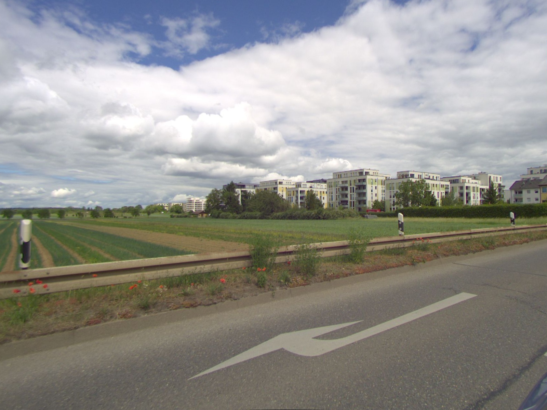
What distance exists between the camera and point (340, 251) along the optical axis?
7.32 metres

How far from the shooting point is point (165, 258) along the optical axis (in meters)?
20.1

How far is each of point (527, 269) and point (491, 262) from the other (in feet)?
2.97

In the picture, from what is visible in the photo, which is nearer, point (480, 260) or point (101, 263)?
point (480, 260)

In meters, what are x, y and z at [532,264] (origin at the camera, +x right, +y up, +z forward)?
(6.40, -1.42, 8.17)

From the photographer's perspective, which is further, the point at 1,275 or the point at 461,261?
the point at 1,275

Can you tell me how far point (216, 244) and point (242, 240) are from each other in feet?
11.2

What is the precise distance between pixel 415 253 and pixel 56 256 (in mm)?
19855

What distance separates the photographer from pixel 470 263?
8.51m

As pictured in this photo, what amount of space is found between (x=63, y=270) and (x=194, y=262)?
5647 mm

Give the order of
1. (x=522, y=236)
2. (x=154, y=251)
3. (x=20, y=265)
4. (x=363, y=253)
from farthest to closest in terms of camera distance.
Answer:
(x=154, y=251) → (x=20, y=265) → (x=522, y=236) → (x=363, y=253)

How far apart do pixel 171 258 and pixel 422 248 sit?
555 inches

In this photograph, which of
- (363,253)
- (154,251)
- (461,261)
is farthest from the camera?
(154,251)

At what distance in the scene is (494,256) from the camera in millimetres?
9534

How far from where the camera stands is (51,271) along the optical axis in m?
16.7

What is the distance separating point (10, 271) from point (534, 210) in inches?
3319

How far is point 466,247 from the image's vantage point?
955cm

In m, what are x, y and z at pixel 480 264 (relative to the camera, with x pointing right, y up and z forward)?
(5.22, -1.43, 8.36)

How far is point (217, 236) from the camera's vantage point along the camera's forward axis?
36789mm

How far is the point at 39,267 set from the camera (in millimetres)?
16287

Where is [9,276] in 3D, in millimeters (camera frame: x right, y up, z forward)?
(-11841, -3075, 15761)

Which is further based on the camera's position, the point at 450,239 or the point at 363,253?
the point at 450,239

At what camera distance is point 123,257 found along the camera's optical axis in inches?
801
